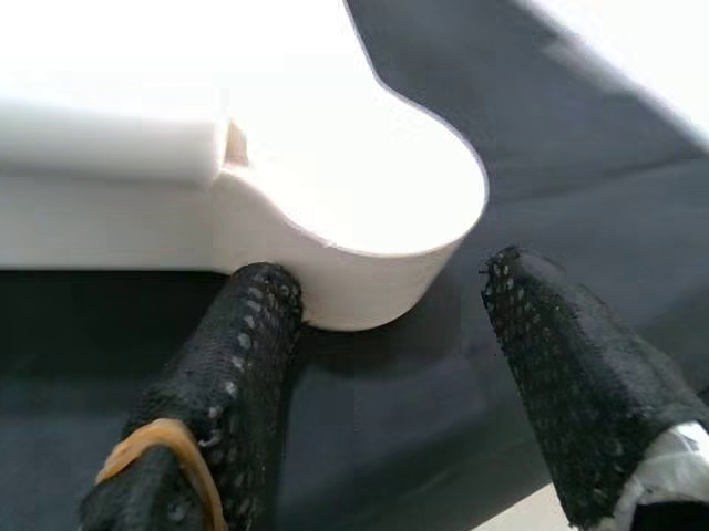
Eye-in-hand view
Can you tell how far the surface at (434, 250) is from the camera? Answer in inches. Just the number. 3.4
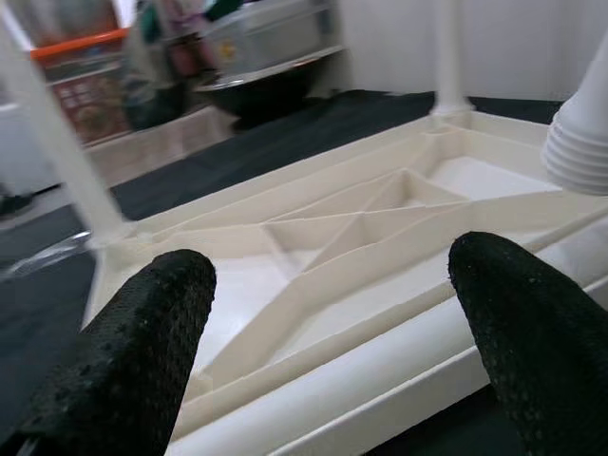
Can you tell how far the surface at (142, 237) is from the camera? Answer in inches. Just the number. 15.3
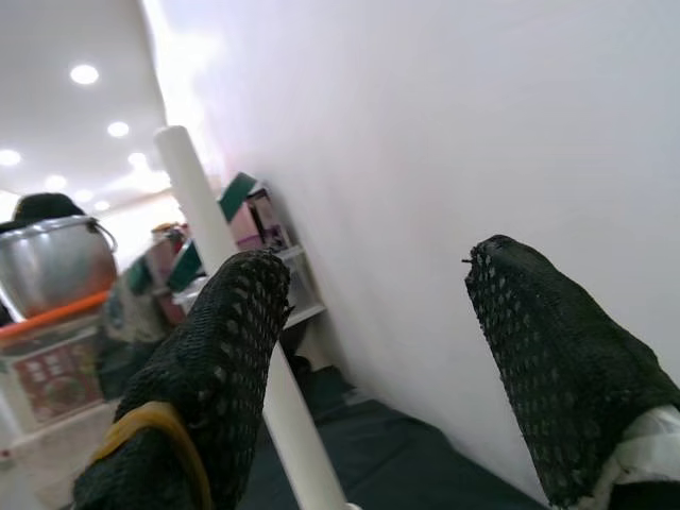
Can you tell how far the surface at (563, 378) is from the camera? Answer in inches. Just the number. 2.5
